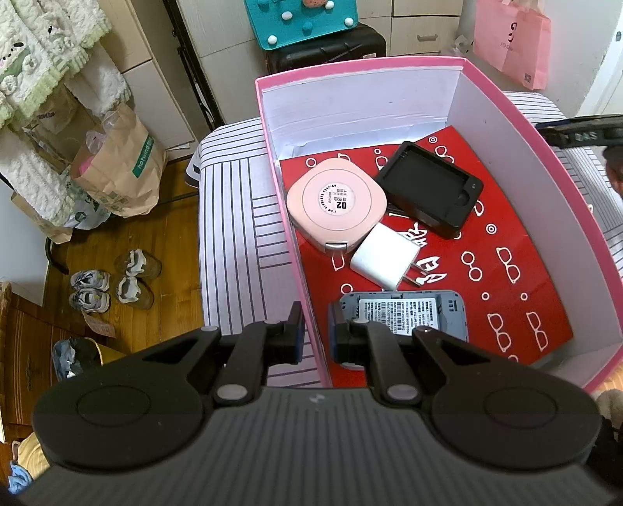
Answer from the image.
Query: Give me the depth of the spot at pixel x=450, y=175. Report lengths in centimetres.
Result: 24.5 centimetres.
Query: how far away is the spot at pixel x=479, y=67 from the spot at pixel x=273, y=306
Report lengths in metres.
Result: 1.250 metres.
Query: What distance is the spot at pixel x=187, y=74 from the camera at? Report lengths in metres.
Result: 0.895 metres.
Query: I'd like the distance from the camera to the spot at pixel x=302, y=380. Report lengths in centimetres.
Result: 20.3 centimetres.
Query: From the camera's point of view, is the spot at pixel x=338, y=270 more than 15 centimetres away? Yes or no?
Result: Yes.
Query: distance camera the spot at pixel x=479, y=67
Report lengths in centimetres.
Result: 91.3 centimetres.
